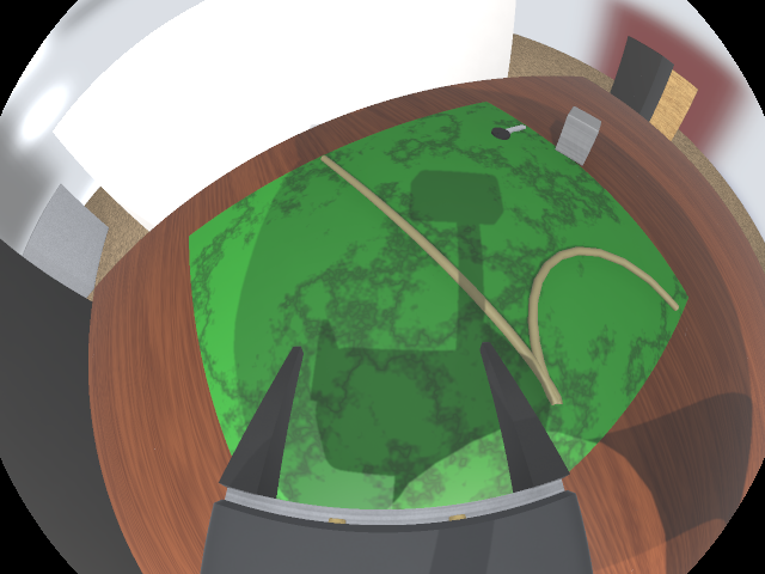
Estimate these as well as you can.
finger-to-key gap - 25.0 centimetres.
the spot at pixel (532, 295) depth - 14.5 centimetres.
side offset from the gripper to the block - 18.9 centimetres to the right.
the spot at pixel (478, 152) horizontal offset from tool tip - 8.7 centimetres to the right.
